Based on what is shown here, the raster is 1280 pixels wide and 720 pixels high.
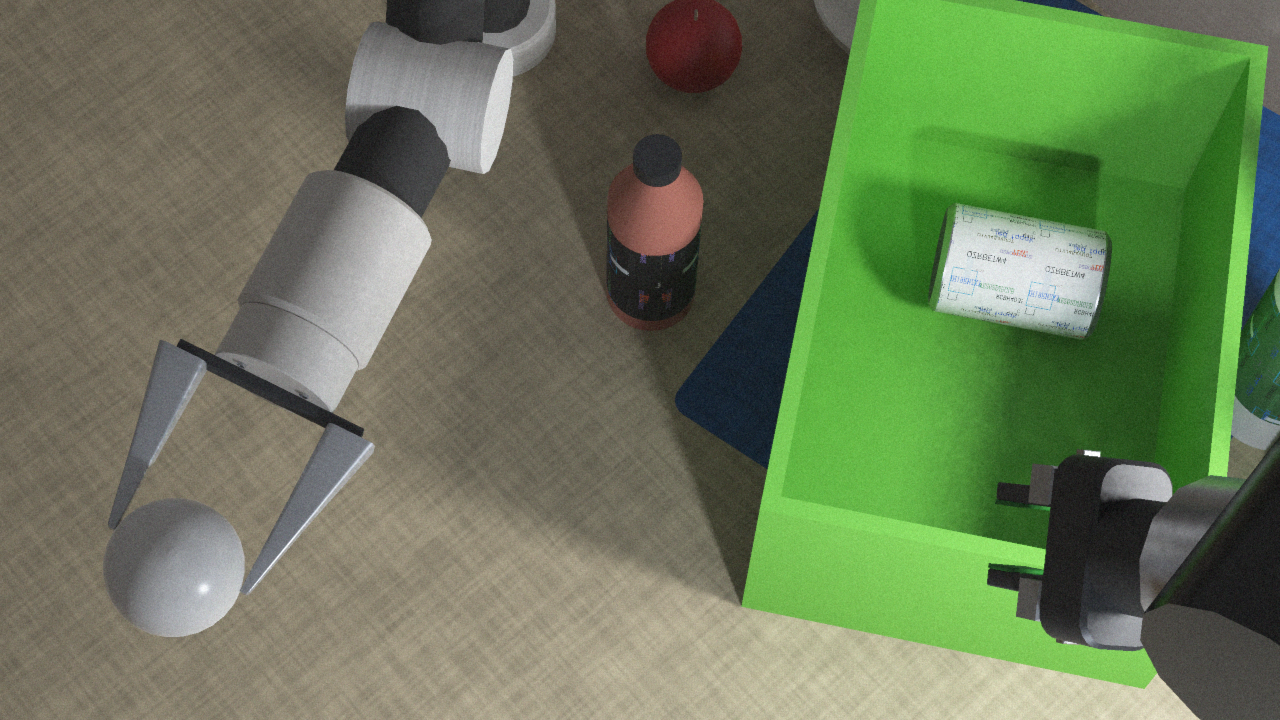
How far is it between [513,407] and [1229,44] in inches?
20.48

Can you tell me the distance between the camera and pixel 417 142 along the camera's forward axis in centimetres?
108.6

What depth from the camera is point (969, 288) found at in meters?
1.41

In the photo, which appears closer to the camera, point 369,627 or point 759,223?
point 369,627

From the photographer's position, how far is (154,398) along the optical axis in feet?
3.41

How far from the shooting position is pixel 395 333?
1451 millimetres

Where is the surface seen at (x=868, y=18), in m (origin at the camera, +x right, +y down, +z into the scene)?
(0.146, -0.218, 1.364)

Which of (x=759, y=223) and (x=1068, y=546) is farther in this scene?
(x=759, y=223)

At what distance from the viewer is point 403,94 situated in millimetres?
1088

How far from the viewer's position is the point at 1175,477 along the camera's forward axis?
4.368 feet

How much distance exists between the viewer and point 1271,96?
2080mm

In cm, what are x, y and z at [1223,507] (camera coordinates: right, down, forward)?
(23.8, 6.0, 87.2)

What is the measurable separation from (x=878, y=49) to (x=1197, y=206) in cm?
24.1

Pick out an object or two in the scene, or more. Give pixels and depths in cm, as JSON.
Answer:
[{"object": "bottle", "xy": [653, 236], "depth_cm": 133.9}, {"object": "can", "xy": [1020, 271], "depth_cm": 139.8}]

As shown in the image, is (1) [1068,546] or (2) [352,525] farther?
(2) [352,525]

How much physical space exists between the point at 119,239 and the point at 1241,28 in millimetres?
1125

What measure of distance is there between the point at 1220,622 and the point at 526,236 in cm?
76.5

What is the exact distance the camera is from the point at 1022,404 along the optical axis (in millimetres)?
1433
